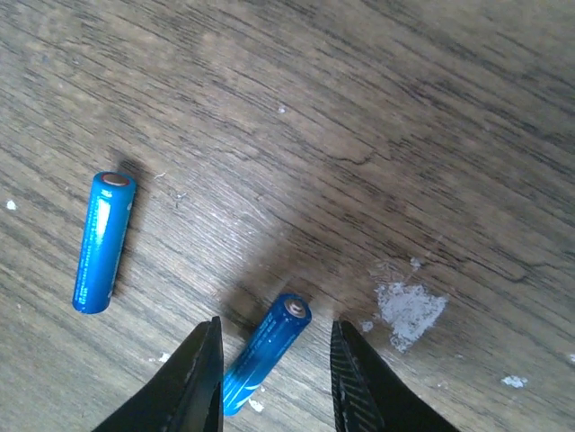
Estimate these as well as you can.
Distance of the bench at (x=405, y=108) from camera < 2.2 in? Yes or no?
No.

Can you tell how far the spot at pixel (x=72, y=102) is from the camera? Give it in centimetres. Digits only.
9.2

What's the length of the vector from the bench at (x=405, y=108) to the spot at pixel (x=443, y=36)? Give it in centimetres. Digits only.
1.5

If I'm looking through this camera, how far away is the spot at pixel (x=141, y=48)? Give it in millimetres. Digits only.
83

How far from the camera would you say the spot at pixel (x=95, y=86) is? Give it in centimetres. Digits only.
8.9

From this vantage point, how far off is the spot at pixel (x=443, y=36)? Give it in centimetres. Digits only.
6.8

